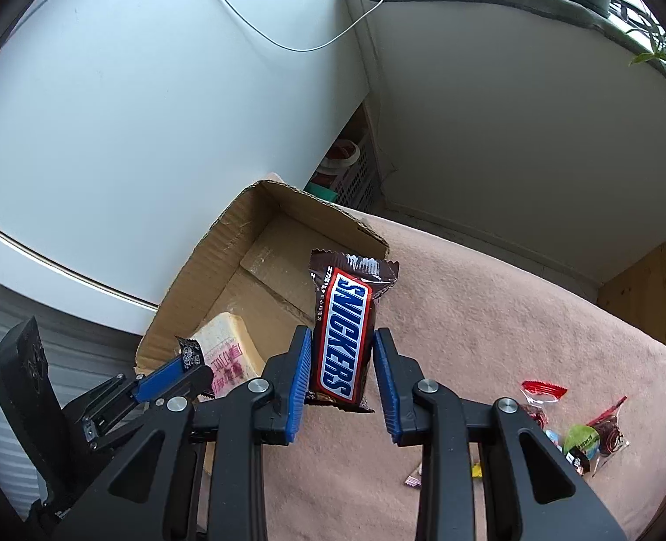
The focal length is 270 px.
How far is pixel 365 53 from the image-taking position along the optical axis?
0.45m

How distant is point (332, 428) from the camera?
21.8 centimetres

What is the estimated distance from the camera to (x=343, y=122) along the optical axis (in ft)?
1.71

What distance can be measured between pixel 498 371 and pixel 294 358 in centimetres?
19.6

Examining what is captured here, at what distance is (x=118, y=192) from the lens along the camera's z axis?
201 millimetres

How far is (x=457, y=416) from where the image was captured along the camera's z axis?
0.199 ft

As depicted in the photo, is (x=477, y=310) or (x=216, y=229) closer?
(x=477, y=310)

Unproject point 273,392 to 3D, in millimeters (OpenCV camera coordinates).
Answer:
(-18, 38, 77)

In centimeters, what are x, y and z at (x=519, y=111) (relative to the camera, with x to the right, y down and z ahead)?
(38.0, -32.6, 38.0)

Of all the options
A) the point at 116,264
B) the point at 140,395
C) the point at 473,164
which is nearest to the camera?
the point at 140,395

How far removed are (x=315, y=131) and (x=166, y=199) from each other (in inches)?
12.03

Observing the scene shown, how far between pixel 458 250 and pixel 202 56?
35.5 cm

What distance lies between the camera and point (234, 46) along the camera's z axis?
23.2 centimetres

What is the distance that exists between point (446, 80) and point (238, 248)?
517mm

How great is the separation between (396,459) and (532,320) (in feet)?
0.58

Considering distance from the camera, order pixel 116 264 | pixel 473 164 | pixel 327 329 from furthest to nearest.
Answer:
1. pixel 473 164
2. pixel 116 264
3. pixel 327 329

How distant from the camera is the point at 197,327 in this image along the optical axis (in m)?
0.29

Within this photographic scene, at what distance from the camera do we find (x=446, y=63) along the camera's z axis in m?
0.38

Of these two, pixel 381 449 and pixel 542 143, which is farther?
pixel 542 143

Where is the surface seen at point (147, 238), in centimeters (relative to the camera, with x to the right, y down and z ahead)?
(-21.2, -3.6, 25.4)

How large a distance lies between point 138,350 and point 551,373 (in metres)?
0.42

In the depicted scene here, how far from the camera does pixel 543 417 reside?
155 mm
